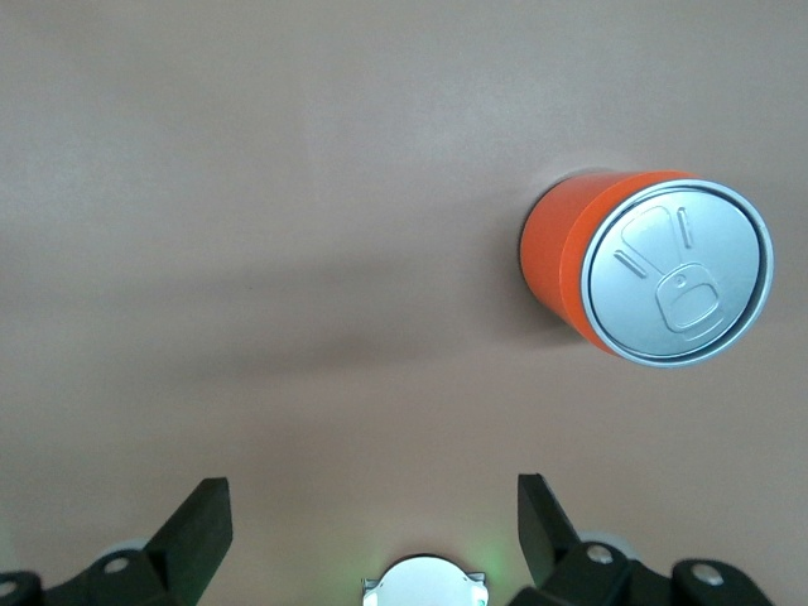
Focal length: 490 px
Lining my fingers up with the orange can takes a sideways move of 22.4 cm to the right.
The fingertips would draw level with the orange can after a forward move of 26.3 cm.
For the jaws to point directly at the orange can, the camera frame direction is up.
